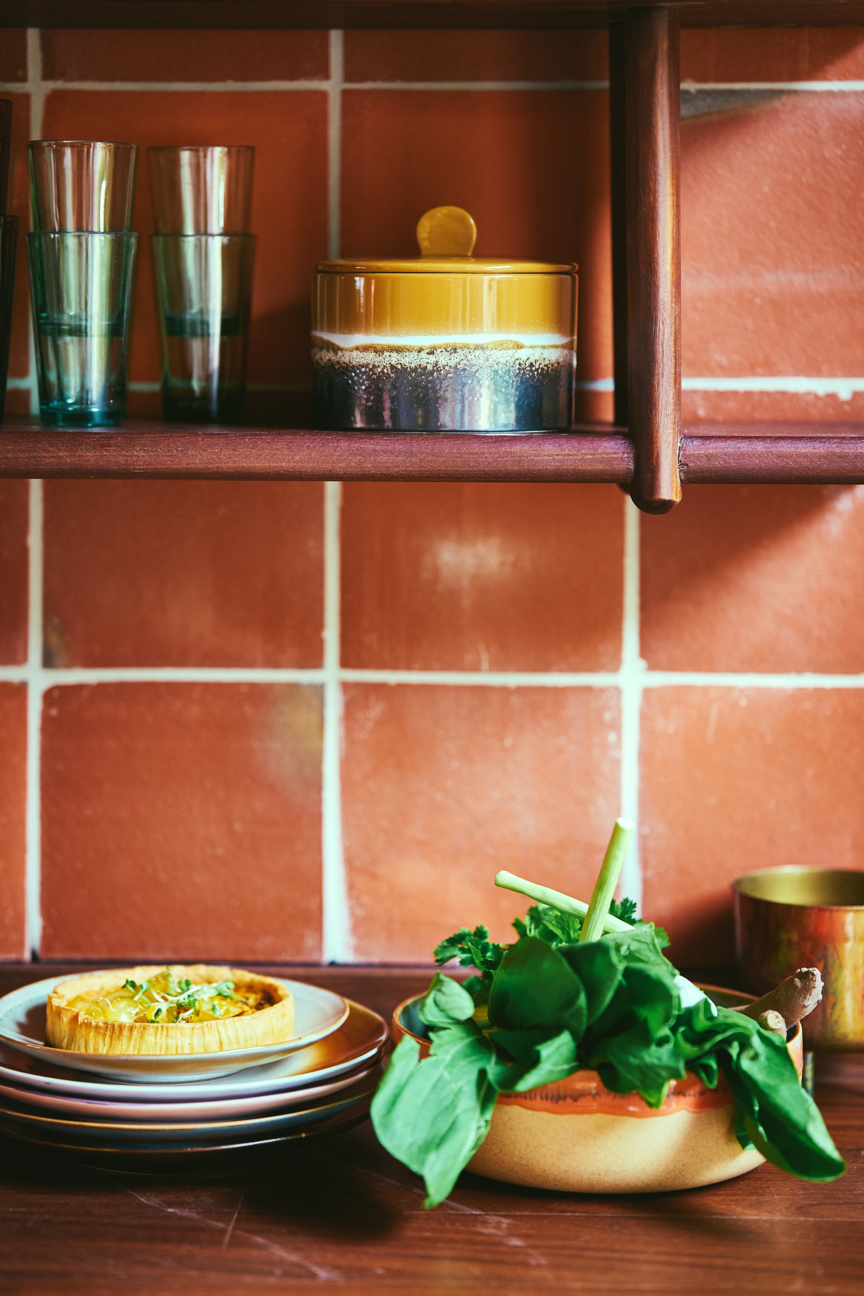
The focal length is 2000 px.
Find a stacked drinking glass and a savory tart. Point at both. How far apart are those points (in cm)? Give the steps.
Stacked drinking glass: pixel (82, 278), depth ≈ 105.4 cm
Savory tart: pixel (170, 1010), depth ≈ 105.0 cm
Gap in the image plane ≈ 38.9 cm
Depth gap = 105.4 − 105.0 = 0.4 cm
Straight-line distance = √(gap in the image plane² + depth gap²) = √(38.9² + 0.4²) = 38.9 cm
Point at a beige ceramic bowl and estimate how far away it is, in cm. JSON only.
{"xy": [610, 1129], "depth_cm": 96.6}
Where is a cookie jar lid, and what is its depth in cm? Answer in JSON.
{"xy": [444, 252], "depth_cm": 108.4}
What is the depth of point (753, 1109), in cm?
95.9
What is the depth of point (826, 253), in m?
1.18
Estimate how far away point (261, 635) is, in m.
1.21
